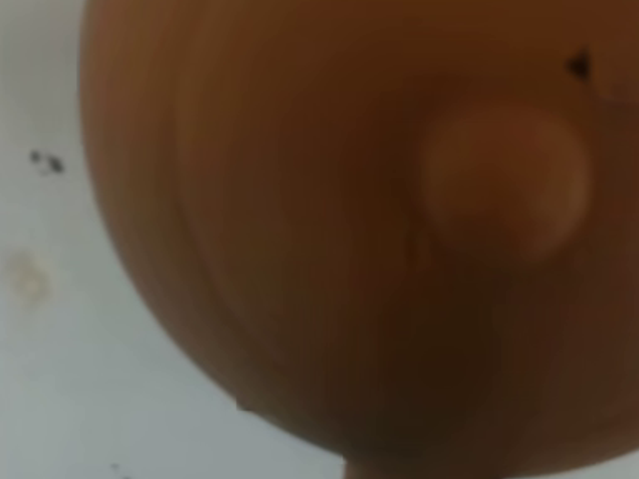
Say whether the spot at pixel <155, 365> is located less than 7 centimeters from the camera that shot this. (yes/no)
no
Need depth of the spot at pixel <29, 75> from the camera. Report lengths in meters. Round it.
~0.15 meters
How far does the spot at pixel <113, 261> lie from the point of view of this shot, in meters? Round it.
~0.16 meters
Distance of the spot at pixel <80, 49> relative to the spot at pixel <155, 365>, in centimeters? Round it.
~5 centimeters
